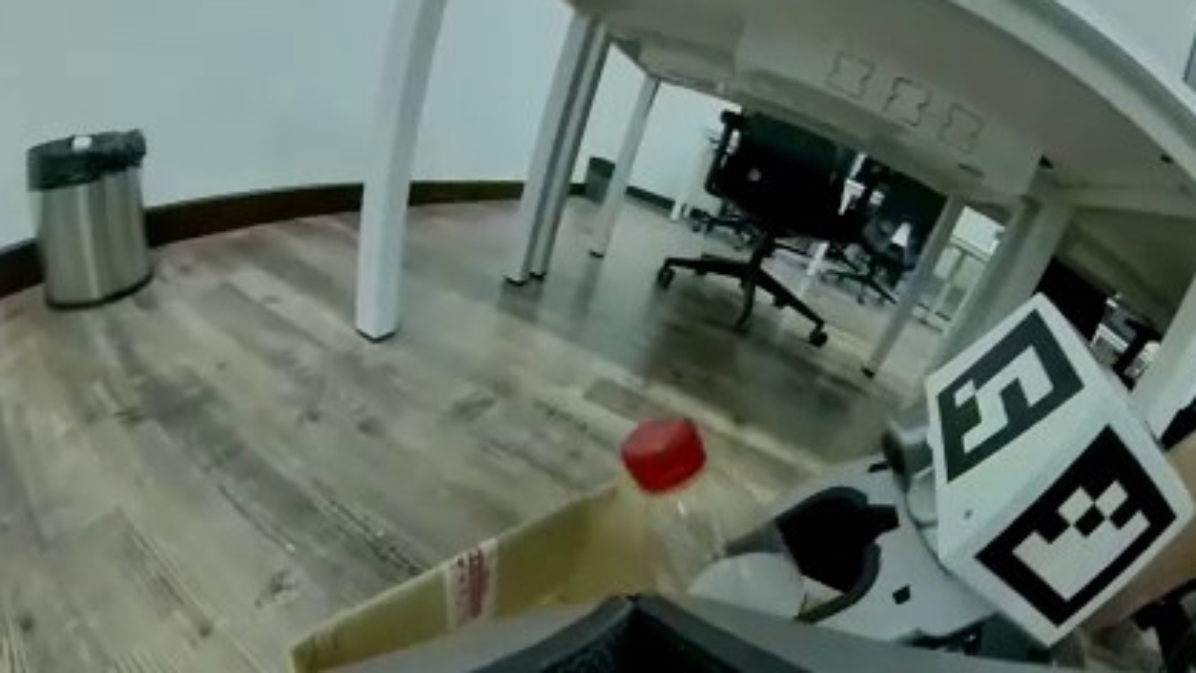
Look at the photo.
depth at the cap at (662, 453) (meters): 0.156
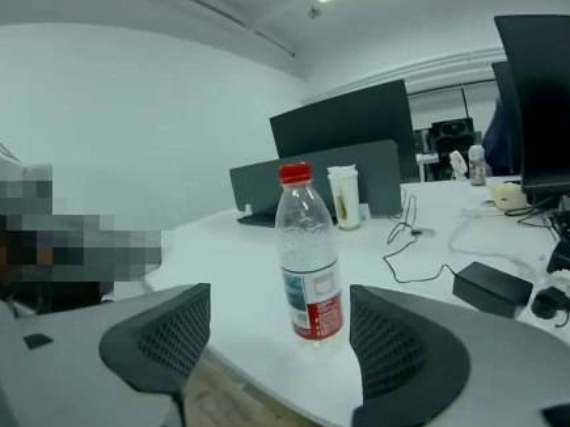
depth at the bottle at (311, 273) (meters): 0.177
